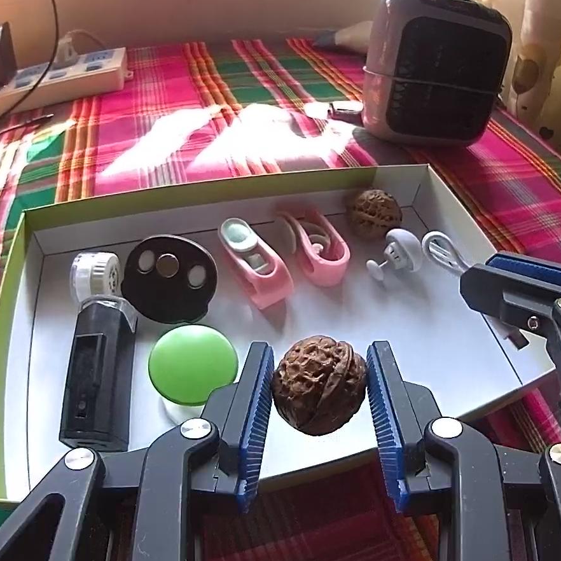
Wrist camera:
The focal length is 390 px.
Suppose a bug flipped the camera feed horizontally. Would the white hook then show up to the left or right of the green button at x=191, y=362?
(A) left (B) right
A
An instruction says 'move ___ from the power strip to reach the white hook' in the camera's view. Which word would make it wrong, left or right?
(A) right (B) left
B
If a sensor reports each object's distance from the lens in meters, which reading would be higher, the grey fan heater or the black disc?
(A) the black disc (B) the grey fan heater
B
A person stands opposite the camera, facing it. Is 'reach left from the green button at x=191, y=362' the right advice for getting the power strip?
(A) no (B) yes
A
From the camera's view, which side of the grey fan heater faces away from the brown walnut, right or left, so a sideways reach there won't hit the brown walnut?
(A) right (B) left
A
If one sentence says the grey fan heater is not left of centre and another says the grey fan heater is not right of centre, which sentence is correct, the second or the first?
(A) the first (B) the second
A
